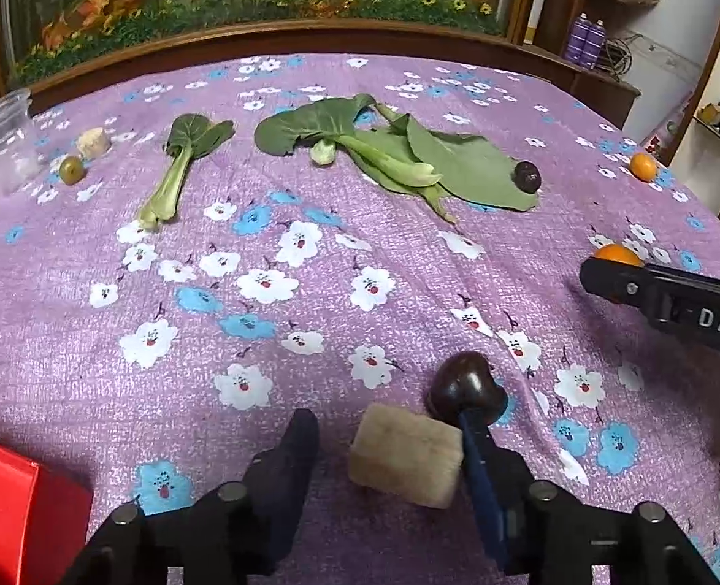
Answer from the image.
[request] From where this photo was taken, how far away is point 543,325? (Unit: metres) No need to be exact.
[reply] The camera is 0.16m from point 543,325.
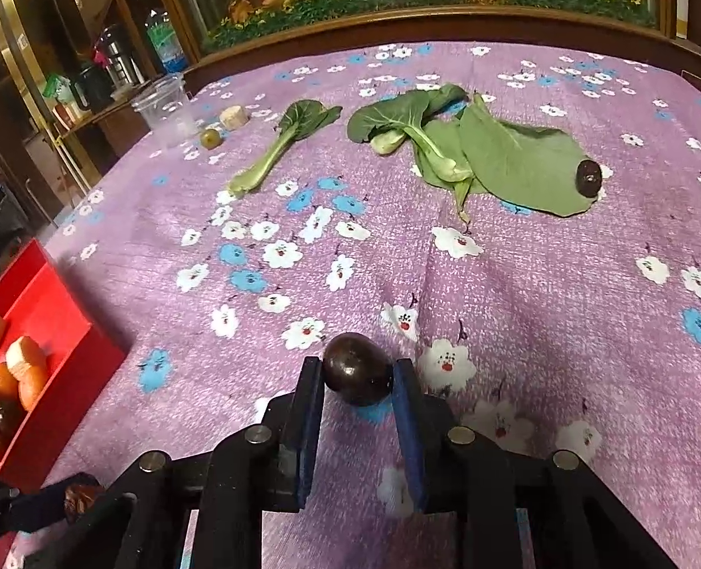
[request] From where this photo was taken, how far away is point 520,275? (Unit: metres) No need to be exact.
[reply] The camera is 0.16m from point 520,275.
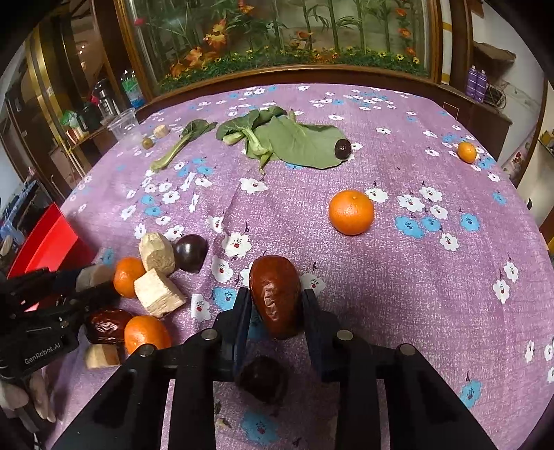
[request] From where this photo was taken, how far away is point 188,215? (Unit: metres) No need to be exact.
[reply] The camera is 0.19m from point 188,215.
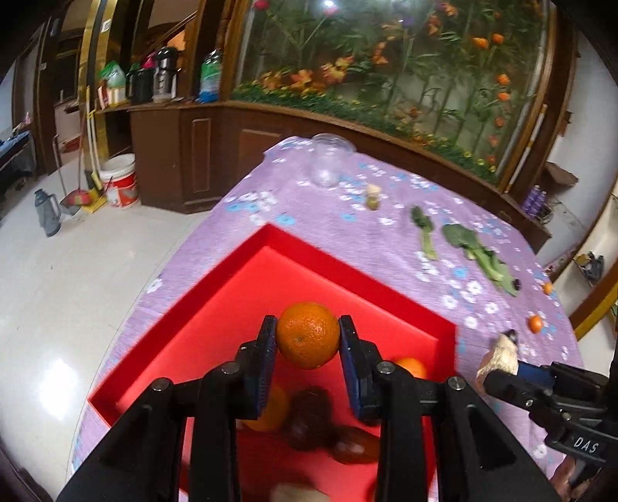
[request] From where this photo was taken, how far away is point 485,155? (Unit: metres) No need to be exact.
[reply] The camera is 1.09m from point 485,155.
